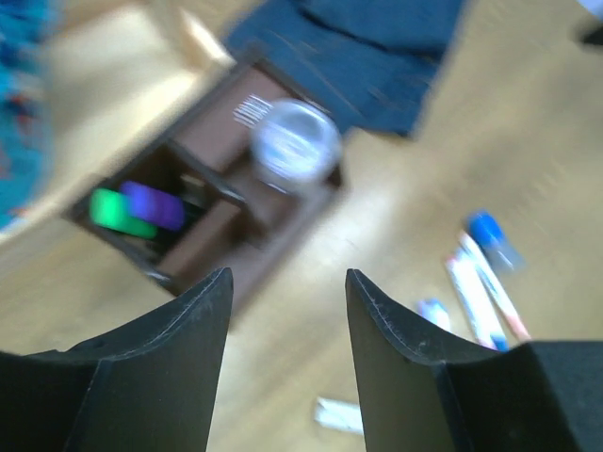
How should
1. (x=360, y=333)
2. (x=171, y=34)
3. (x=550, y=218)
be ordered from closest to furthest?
1. (x=360, y=333)
2. (x=171, y=34)
3. (x=550, y=218)

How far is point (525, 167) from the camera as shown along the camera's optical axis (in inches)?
17.90

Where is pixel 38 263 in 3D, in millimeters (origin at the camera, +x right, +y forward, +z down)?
(-265, 363, 33)

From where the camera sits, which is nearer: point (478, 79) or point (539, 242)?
point (539, 242)

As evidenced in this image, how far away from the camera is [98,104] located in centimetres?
41.6

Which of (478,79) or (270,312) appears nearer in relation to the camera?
(270,312)

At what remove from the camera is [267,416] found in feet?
1.129

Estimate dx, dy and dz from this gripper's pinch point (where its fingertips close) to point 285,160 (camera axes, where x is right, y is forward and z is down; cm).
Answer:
(-0.7, 13.1, -7.2)

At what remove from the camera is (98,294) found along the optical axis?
1.183 ft

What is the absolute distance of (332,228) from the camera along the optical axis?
1.330ft

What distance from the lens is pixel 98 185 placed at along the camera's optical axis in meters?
0.251

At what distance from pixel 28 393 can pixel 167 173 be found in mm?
262

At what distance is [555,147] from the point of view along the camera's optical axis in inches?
18.42

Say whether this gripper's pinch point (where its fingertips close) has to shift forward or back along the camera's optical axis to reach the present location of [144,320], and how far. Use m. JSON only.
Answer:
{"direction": "back", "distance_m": 0.057}

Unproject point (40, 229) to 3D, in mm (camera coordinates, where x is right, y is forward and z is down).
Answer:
(-245, 339, -1)

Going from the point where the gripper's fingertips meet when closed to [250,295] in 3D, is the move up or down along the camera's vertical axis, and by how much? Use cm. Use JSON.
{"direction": "down", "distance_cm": 4.7}

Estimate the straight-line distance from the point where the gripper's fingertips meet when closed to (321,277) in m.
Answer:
0.242

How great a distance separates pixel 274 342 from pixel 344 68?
1.078 feet

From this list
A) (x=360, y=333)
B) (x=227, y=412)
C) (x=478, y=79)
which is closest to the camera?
(x=360, y=333)

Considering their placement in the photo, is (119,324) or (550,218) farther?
(550,218)

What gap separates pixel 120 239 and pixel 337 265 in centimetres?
21.9

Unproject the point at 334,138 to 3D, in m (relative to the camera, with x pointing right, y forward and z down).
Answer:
(0.023, 0.284, -0.070)

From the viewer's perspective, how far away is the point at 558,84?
1.638 ft

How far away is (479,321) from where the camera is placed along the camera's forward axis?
382 millimetres

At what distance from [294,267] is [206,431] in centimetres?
27.9

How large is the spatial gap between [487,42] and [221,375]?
1.789ft

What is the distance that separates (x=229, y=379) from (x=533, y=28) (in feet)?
2.025
